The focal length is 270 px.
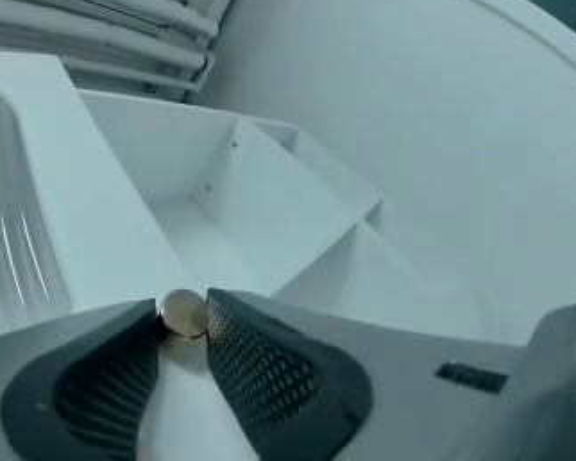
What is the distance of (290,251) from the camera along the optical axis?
568 mm

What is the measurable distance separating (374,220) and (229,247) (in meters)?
0.38

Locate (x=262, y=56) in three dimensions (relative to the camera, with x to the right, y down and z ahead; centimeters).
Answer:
(-7.2, -79.0, 109.1)

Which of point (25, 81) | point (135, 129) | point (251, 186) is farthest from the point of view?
point (251, 186)

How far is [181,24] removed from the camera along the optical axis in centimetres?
78.5

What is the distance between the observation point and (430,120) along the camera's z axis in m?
0.92

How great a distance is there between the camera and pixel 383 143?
100.3cm

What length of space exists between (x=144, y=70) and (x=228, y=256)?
0.86 meters

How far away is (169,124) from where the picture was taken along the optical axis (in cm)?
40.5

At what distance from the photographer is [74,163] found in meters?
0.13

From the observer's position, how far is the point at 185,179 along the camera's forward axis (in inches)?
22.30

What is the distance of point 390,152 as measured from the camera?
1.00 m

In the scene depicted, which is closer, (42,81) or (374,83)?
(42,81)

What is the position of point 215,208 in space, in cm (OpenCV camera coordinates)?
(-16.6, -4.9, 62.2)

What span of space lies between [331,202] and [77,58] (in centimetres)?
92.1

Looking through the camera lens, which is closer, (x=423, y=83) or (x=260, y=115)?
(x=423, y=83)

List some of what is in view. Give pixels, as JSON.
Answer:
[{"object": "knob", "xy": [183, 317]}]

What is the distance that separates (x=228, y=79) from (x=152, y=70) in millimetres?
407
